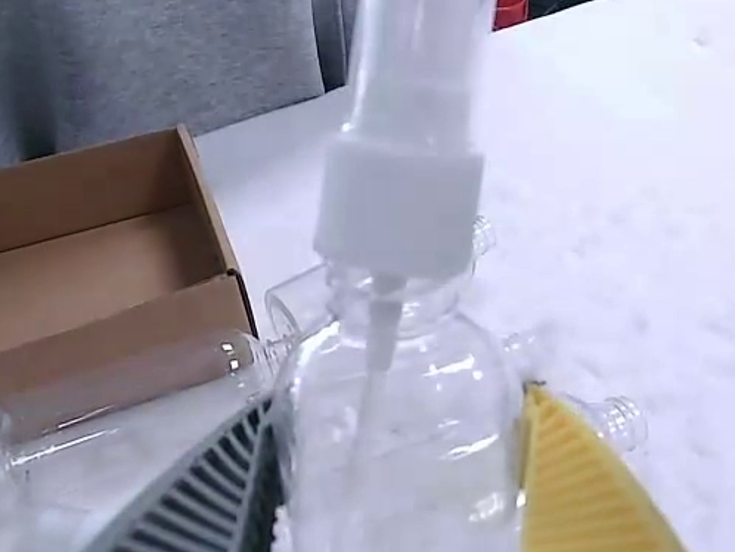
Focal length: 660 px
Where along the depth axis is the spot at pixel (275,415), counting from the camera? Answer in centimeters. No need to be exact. 11cm
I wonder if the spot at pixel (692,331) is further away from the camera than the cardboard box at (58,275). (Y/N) N
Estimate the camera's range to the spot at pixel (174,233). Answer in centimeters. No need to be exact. 42cm
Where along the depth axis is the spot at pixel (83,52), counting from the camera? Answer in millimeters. 429mm
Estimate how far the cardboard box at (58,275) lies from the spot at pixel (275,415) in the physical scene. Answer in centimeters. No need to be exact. 34cm
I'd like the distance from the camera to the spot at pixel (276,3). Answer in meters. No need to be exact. 0.47m
